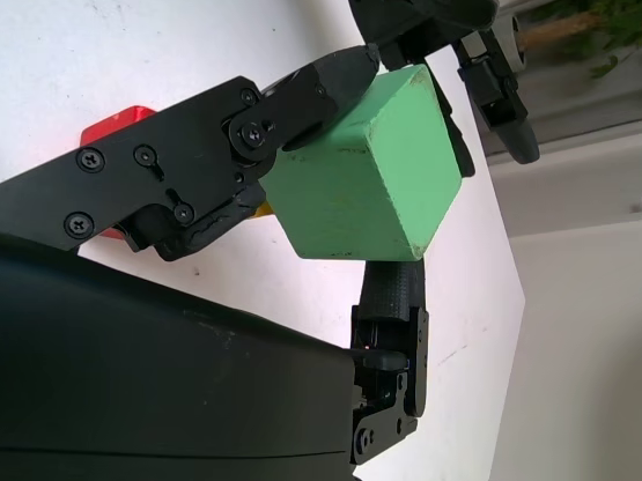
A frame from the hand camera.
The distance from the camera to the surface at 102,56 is 233 mm.
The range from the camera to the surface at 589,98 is 1979 mm.
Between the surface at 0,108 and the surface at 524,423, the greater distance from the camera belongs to the surface at 524,423.
